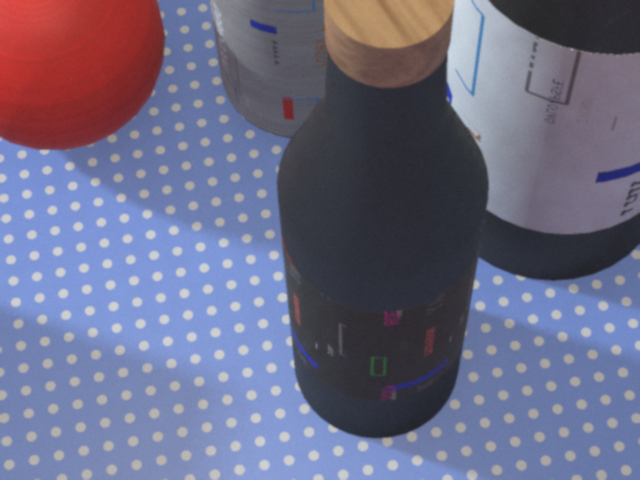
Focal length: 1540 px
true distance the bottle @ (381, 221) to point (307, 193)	2.3 cm
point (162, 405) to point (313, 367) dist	7.3 cm
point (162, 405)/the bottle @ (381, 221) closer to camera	The bottle @ (381, 221)
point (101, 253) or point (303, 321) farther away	Point (101, 253)
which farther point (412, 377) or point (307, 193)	Point (412, 377)
